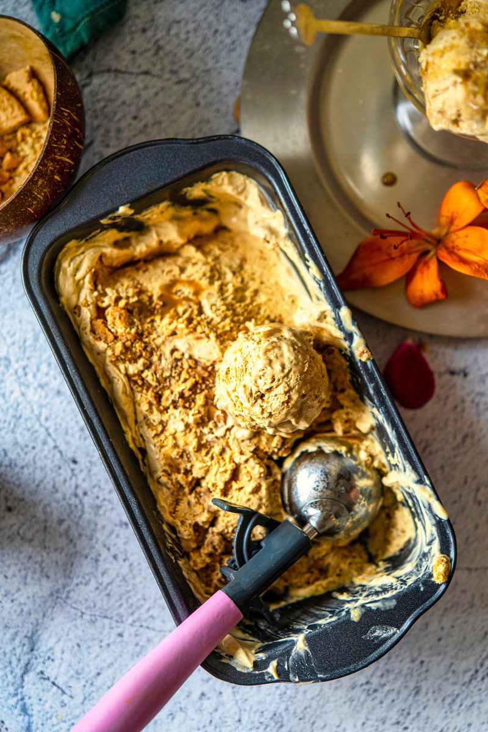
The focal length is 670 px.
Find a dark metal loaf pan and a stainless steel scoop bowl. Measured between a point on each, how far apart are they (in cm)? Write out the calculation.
Dark metal loaf pan: pixel (297, 623), depth ≈ 33.2 cm
Stainless steel scoop bowl: pixel (330, 493), depth ≈ 33.2 cm
Offset across the image ≈ 6.6 cm
Depth offset = 33.2 − 33.2 = 0.0 cm
Straight-line distance = √(offset across the image² + depth offset²) = √(6.6² + 0.0²) = 6.6 cm
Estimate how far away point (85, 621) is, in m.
0.394
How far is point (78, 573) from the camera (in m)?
0.394
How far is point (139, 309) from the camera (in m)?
0.347
